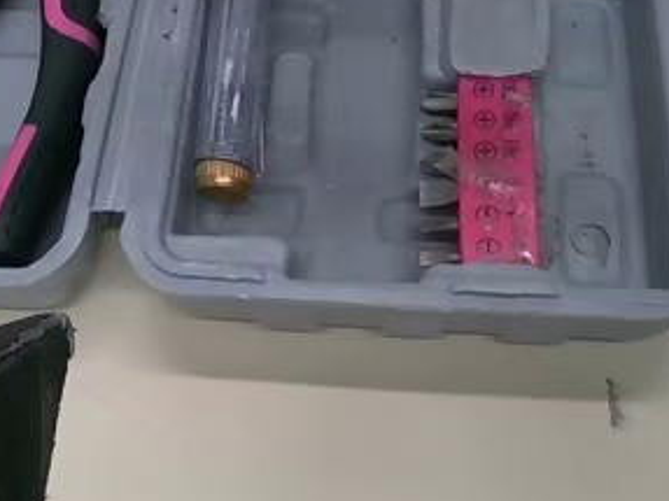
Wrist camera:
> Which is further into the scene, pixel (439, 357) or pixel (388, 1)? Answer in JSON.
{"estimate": "pixel (388, 1)"}
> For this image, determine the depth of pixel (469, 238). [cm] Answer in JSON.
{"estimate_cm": 18.4}
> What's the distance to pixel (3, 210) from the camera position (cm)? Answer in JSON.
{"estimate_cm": 18.9}
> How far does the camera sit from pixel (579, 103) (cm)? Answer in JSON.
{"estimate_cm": 21.5}
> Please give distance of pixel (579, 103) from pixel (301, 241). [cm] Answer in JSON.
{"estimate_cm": 7.3}
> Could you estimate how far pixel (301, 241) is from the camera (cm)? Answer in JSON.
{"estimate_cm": 19.9}
